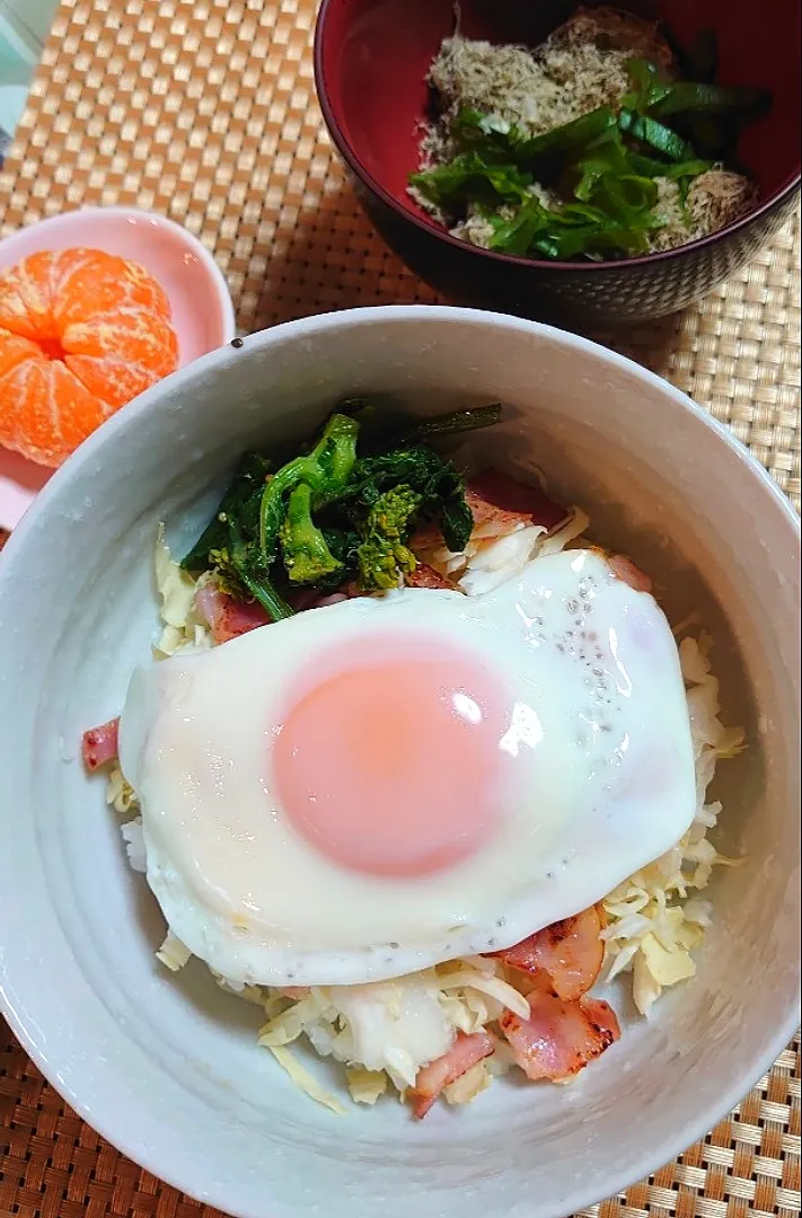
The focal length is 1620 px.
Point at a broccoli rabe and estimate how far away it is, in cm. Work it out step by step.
Pixel: (337, 506)
Endpoints: (192, 570), (496, 420)
Size in pixels = √((496 - 192)² + (570 - 420)²) = 339 px
Actual size ≈ 6.1 cm
Depth = focal length × actual size / size in pixels = 1620 × 6.1 / 339 = 29.2 cm
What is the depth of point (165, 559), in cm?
30.0
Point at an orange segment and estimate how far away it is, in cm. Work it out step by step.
Pixel: (124, 340)
Endpoints: (61, 332), (177, 349)
Size in pixels = √((177 - 61)² + (349 - 332)²) = 117 px
Actual size ≈ 2.3 cm
Depth = focal length × actual size / size in pixels = 1620 × 2.3 / 117 = 31.8 cm
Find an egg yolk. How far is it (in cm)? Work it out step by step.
Pixel: (395, 761)
Endpoints: (298, 830), (502, 690)
Size in pixels = √((502 - 298)² + (830 - 690)²) = 247 px
Actual size ≈ 4.2 cm
Depth = focal length × actual size / size in pixels = 1620 × 4.2 / 247 = 27.5 cm
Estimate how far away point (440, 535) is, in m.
0.30
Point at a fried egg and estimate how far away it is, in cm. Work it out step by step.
Pixel: (407, 775)
Endpoints: (149, 848), (680, 697)
Size in pixels = √((680 - 149)² + (848 - 697)²) = 552 px
Actual size ≈ 9.4 cm
Depth = focal length × actual size / size in pixels = 1620 × 9.4 / 552 = 27.6 cm
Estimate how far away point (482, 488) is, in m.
0.30
